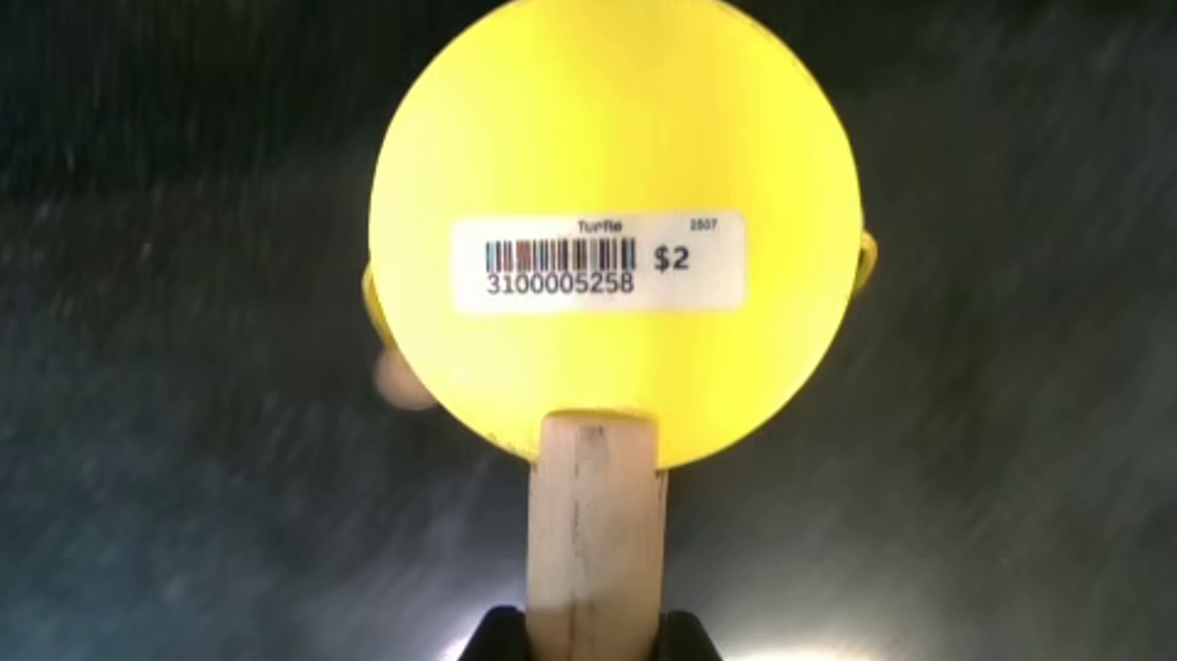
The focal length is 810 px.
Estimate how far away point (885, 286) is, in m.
0.219
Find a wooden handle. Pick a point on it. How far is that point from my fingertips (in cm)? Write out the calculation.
Where the fingertips would meet: at (593, 626), depth ≈ 9.9 cm
Wooden handle: at (598, 519), depth ≈ 8.5 cm
Ahead = object depth - fingertip depth = 8.5 - 9.9 = -1.4 cm
Right of the fingertips ≈ 0.1 cm
Down from the fingertips ≈ -1.6 cm
Distance = √(ahead² + right² + down²) = √((-1.4)² + 0.1² + (-1.6)²) = 2.1 cm
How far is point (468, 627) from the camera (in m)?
0.220
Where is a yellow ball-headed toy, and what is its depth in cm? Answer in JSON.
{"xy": [613, 129], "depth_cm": 8.5}
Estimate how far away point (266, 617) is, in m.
0.222
